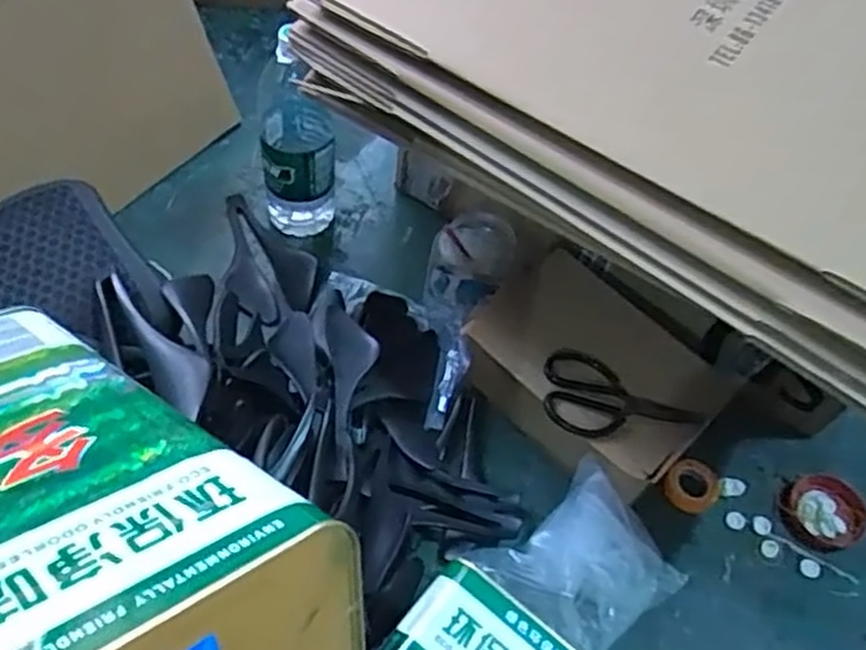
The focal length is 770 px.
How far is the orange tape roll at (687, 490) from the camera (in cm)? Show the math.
Edge pixels: (661, 486), (720, 486)
Real size ≈ 7.2 cm
Apparent size = 720 − 661 = 59 px
Distance = focal length × real size ÷ apparent size = 770 × 7.2 ÷ 59 = 94.0 cm
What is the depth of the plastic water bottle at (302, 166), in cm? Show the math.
Edge pixels: (298, 96), (297, 238)
Real size ≈ 20.8 cm
Apparent size = √((298 − 297)² + (238 − 96)²) = 142 px
Distance = focal length × real size ÷ apparent size = 770 × 20.8 ÷ 142 = 112.8 cm
